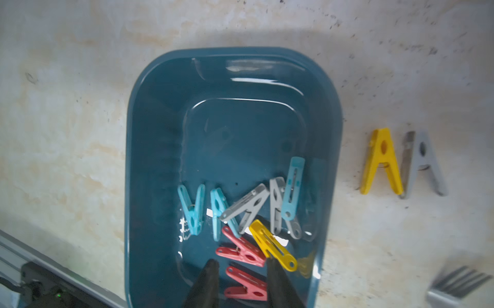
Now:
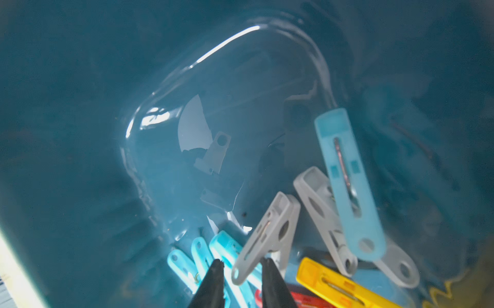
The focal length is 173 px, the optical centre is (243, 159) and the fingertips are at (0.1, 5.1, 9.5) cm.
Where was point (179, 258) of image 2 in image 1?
[183, 191]
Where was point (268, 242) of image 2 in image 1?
[248, 205]
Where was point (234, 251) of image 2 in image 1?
[223, 201]
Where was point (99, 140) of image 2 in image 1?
[181, 103]
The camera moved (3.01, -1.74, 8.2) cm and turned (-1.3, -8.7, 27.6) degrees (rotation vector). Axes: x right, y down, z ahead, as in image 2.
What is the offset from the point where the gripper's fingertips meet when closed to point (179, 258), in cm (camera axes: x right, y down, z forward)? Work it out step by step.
In image 1: (183, 191)
Lens distortion: small
Without the rotation = (183, 191) rotated by (1.3, 8.7, -27.6) degrees = (230, 203)
Shift in y = 203 − 258 = -55 px
Pixels from centre = 203 − 159 = 44 px
Depth = (focal length × move down − pixels from centre × move ahead) / shift = (173 × (-1.74) − 44 × 8.2) / (-55) = (-301.02 − 360.8) / (-55) = -661.82 / (-55) = 12.0 cm
Right of the camera ≈ -4.4 cm
Down from the camera ≈ 6.4 cm
From the fingertips = (right, down, depth) − fingertips = (-4.4, 6.4, 12.0) − (0.1, 5.1, 9.5) = (-4.5, 1.3, 2.5) cm
Between the fingers? no
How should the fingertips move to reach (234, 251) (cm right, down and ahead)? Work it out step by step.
In image 1: (223, 201)
Lens distortion: small
Without the rotation = (223, 201) rotated by (1.3, 8.7, -27.6) degrees = (269, 195)
Shift in y = 195 − 251 = -56 px
Pixels from centre = 195 − 159 = 36 px
Depth = (focal length × move down − pixels from centre × move ahead) / shift = (173 × (-1.74) − 36 × 8.2) / (-56) = (-301.02 − 295.2) / (-56) = -596.22 / (-56) = 10.6 cm
Right of the camera ≈ -0.6 cm
Down from the camera ≈ 5.2 cm
From the fingertips = (right, down, depth) − fingertips = (-0.6, 5.2, 10.6) − (0.1, 5.1, 9.5) = (-0.7, 0.1, 1.1) cm
Between the fingers? maybe
